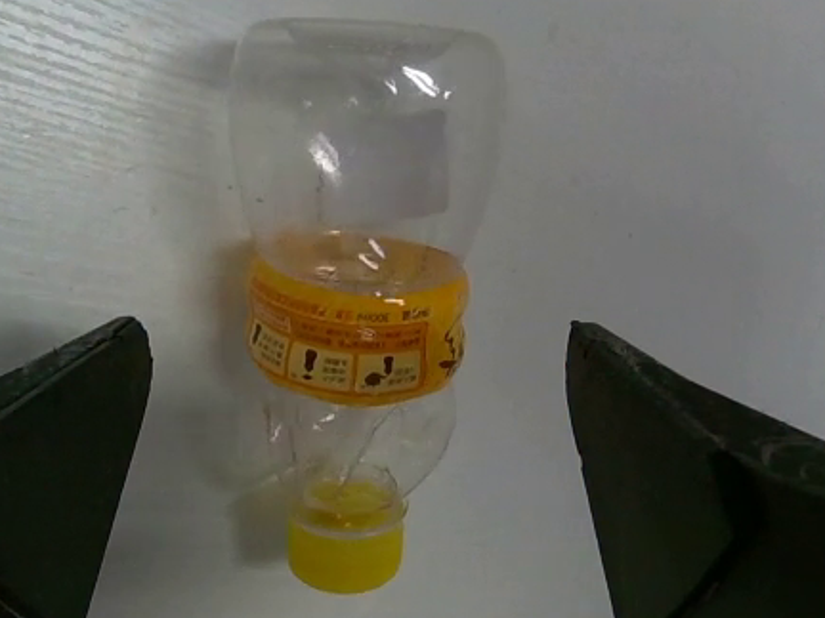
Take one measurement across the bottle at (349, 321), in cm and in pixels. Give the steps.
Actual span ≈ 15.9 cm
Edges: (329, 589), (373, 23)
Apparent span = √((373 - 329)² + (589 - 23)²) = 568 px
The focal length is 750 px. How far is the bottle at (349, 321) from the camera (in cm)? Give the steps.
Depth = focal length · actual span / apparent span = 750 · 15.9 / 568 = 21.0 cm
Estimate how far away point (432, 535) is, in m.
0.258
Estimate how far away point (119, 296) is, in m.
0.187
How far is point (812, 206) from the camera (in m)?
0.386
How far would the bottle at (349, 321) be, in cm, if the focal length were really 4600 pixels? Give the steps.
Depth = focal length · actual span / apparent span = 4600 · 15.9 / 568 = 128.8 cm
